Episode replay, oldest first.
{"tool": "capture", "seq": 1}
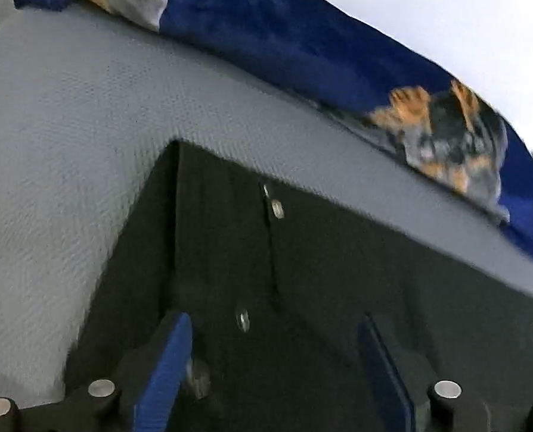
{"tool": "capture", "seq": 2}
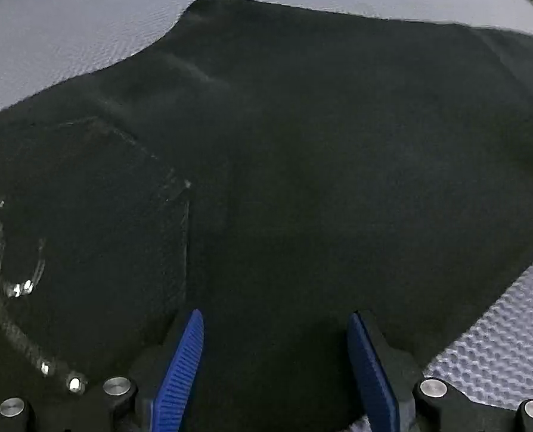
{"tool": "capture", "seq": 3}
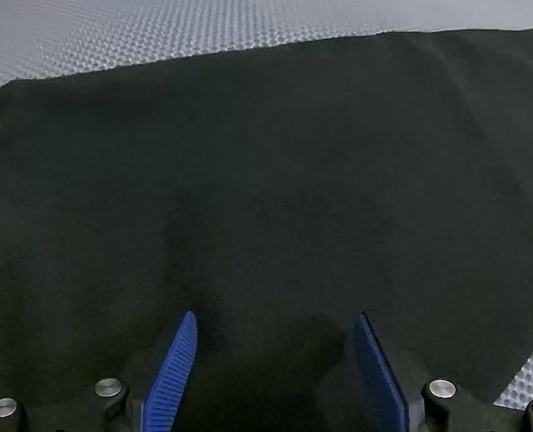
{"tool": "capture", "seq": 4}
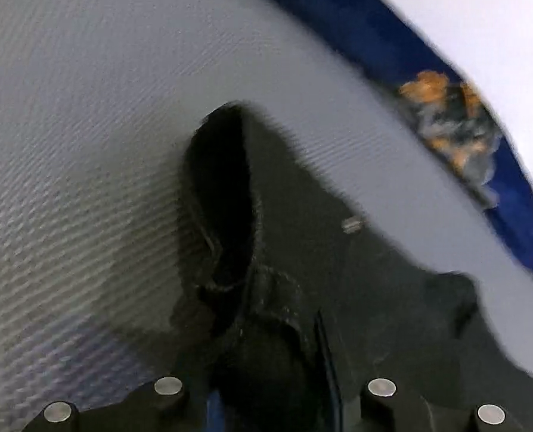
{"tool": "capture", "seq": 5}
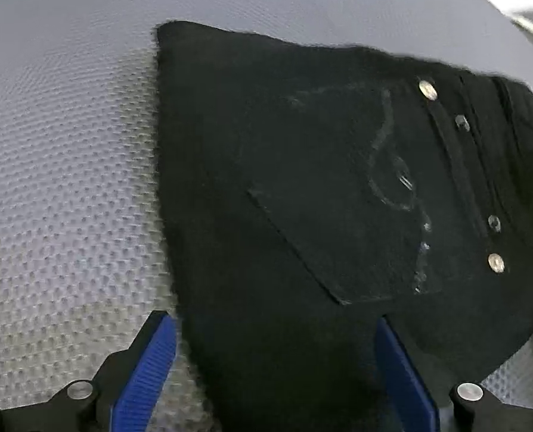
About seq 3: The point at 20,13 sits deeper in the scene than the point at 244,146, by 5 centimetres.
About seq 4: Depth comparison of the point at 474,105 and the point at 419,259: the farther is the point at 474,105.
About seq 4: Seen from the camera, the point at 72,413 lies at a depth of 7 centimetres.
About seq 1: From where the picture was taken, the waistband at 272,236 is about 27 centimetres away.
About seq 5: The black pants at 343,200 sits 17 centimetres from the camera.
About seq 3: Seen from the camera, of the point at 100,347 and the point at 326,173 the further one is the point at 326,173.
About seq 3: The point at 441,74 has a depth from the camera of 22 centimetres.
